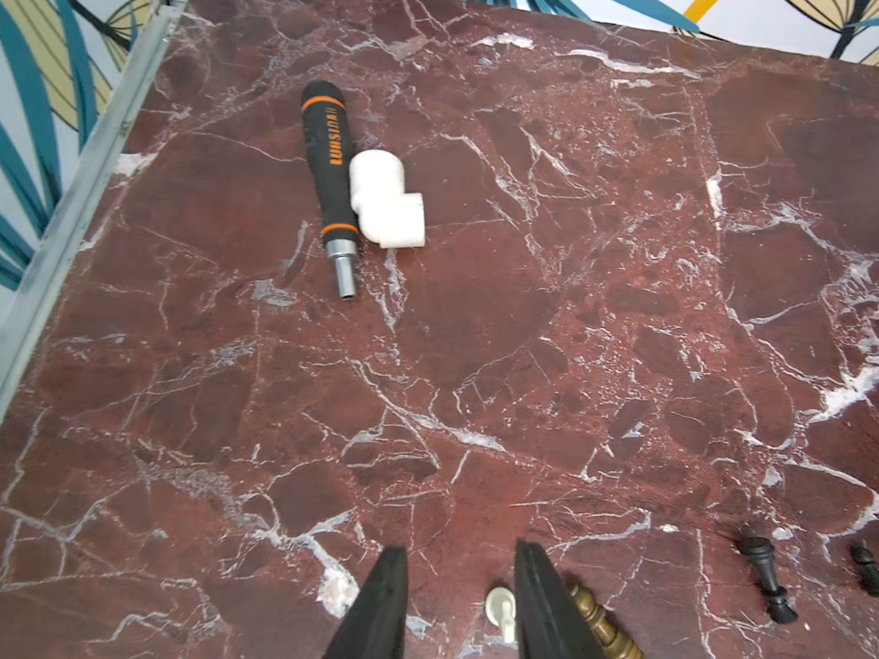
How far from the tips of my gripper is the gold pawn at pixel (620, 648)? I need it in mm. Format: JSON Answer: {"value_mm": 184}
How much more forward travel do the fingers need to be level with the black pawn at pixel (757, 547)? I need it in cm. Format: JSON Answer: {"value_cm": 9.2}
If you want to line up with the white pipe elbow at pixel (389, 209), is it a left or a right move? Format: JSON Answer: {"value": "left"}
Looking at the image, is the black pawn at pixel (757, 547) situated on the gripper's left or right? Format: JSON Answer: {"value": "right"}
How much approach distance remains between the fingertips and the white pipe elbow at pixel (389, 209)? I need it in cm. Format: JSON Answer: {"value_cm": 20.7}
